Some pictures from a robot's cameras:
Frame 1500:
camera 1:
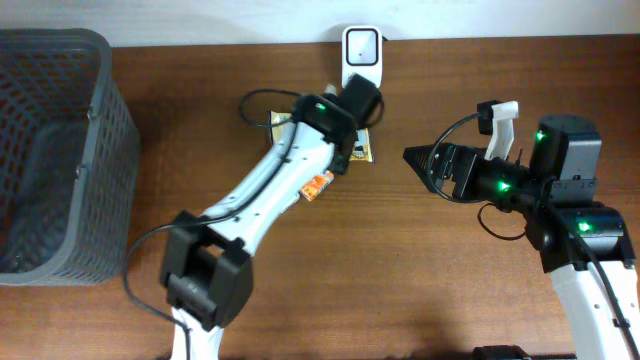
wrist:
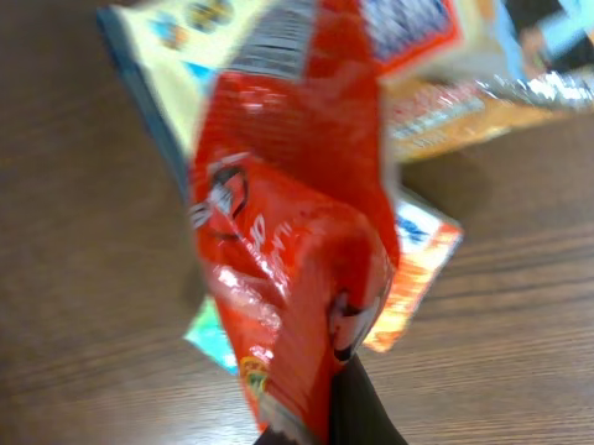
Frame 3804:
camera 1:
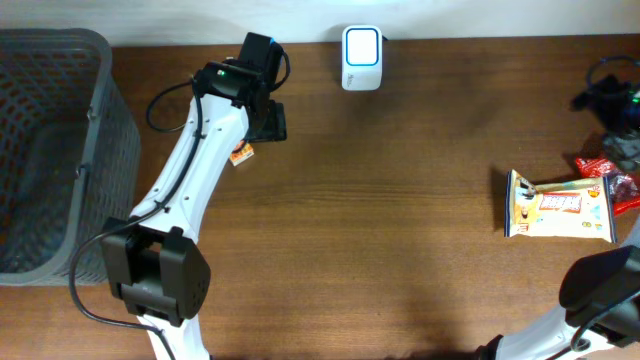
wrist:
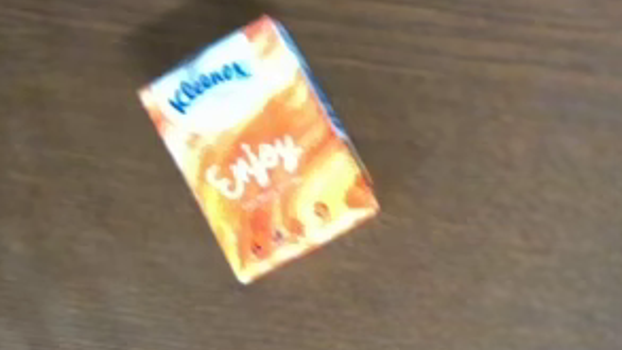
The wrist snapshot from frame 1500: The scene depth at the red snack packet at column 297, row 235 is 0.07 m.
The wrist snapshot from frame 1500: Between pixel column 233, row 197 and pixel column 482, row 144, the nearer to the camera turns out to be pixel column 233, row 197.
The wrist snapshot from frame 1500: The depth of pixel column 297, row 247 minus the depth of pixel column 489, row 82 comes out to -0.09 m.
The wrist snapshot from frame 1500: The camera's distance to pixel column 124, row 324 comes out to 0.29 m.
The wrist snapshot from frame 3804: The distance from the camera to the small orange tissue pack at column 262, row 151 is 0.23 m.
